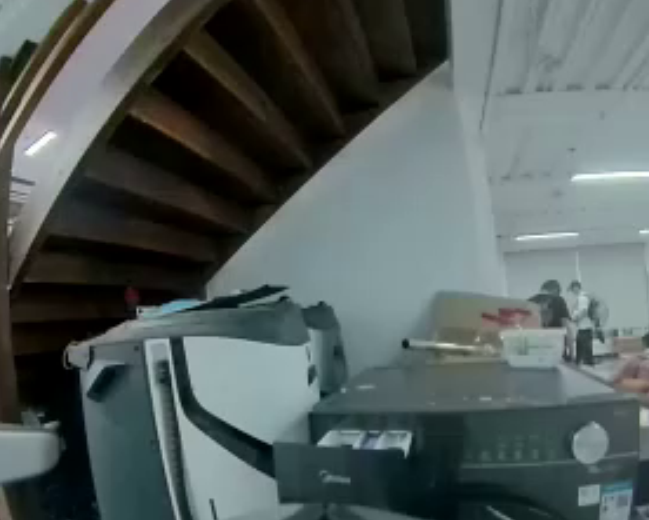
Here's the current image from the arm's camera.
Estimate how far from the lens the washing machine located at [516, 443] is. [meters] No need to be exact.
0.5 meters
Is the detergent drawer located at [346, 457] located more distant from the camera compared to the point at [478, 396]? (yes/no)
no
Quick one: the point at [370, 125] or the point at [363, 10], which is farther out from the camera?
the point at [370, 125]
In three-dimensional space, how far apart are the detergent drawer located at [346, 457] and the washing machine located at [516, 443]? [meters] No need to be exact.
0.3 meters
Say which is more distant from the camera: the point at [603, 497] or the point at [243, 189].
the point at [243, 189]
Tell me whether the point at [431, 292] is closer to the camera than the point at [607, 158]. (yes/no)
yes
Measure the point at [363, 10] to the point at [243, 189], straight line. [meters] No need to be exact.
1.0 meters
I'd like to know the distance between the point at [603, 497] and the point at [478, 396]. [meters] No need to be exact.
0.3 meters
